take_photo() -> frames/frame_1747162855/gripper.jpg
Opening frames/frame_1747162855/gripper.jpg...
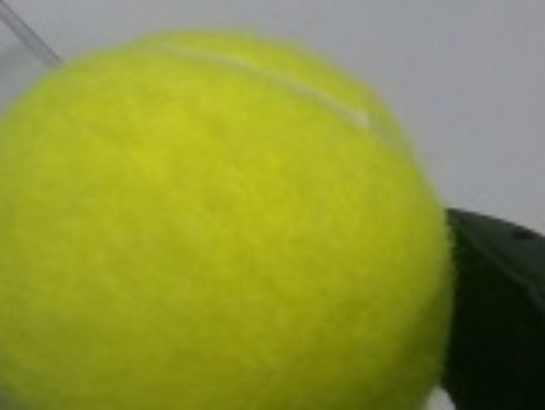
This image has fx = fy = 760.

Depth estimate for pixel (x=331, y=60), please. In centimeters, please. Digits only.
31.0
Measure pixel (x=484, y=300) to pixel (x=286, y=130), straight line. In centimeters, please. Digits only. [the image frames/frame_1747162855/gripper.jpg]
3.0
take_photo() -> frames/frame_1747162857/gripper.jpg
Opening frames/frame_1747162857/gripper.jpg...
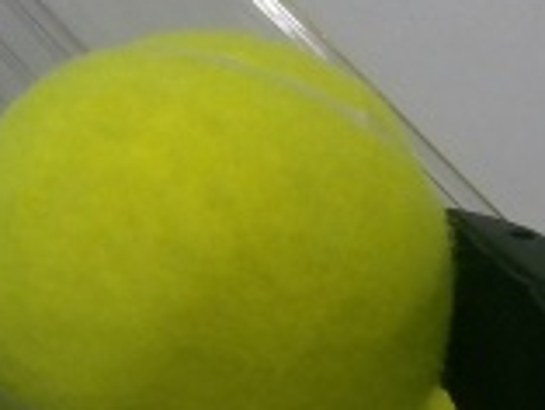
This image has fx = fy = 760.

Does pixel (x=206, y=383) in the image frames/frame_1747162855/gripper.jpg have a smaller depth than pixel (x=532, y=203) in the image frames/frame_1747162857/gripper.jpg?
yes
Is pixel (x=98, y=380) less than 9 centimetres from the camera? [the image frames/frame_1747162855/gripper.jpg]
yes
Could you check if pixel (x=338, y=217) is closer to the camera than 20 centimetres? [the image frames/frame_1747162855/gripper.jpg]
yes
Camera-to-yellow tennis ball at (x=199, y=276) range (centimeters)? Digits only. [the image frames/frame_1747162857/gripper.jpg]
6.8
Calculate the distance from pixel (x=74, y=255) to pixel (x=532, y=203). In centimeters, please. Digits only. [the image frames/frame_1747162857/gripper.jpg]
16.4
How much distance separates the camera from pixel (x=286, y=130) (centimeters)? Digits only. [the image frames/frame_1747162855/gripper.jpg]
7.3
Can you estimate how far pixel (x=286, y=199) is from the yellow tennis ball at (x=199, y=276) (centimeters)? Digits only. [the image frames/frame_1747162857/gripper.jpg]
1.1
